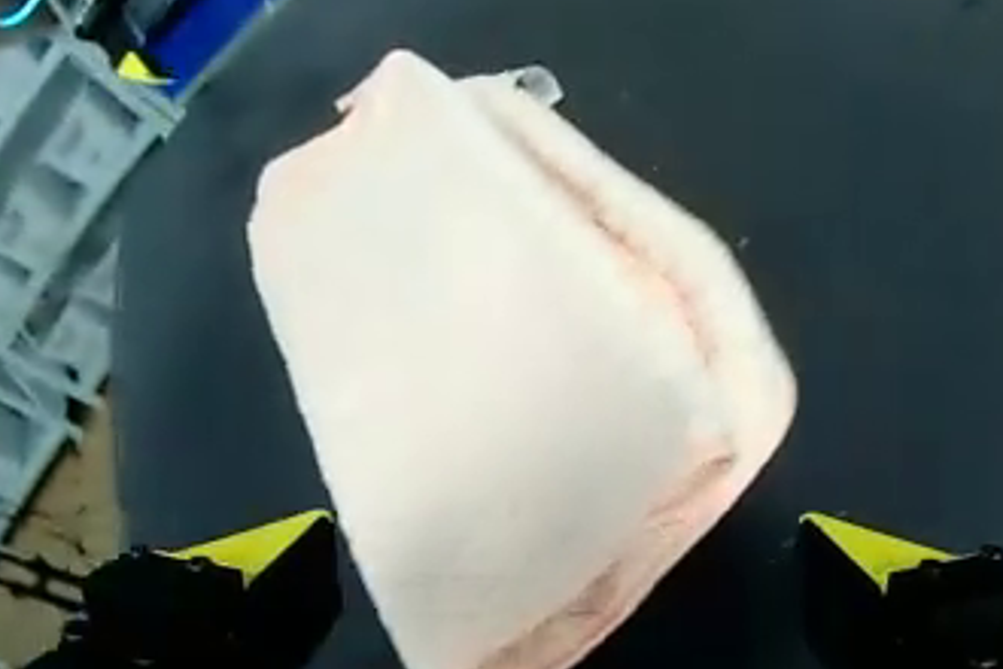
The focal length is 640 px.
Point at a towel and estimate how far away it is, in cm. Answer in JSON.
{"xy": [539, 369], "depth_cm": 23.9}
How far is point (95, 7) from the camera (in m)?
0.330
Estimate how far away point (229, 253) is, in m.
0.492
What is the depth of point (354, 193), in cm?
35.9
